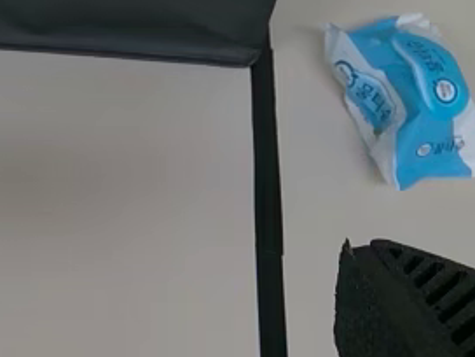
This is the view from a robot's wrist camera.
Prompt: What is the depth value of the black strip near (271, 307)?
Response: 45.5 cm or so.

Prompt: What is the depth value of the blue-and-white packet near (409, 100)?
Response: 46.5 cm or so.

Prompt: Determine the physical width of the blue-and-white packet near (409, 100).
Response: 8.2 cm or so.

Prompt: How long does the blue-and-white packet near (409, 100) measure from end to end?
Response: Around 13.1 cm long.

